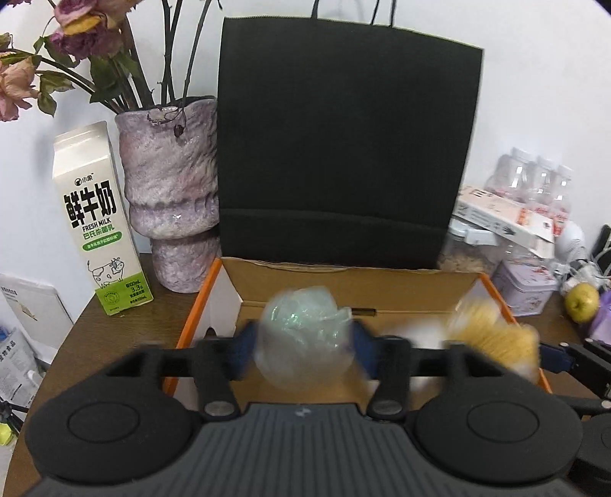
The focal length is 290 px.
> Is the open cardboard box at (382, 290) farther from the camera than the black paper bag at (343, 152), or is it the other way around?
The open cardboard box
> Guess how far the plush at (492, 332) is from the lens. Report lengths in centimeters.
Roughly 14.3 centimeters
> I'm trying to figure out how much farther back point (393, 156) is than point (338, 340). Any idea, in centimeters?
Roughly 12.0 centimeters
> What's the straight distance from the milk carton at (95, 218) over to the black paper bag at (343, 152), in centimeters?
Roughly 27.0 centimeters
